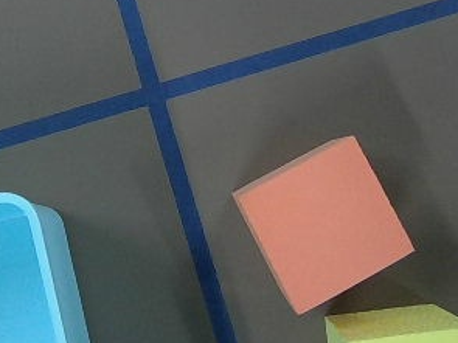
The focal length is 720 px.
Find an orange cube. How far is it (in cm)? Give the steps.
Location: (325, 224)
Edge pixels: (291, 161), (355, 284)
Size in pixels = √((355 - 291)² + (284 - 161)²) = 139 px
Physical size ≈ 6.3 cm
Distance from the camera = focal length · physical size / size in pixels = 720 · 6.3 / 139 = 32.6 cm
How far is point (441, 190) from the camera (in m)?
0.395
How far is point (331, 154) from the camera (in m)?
0.336
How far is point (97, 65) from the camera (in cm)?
39.6
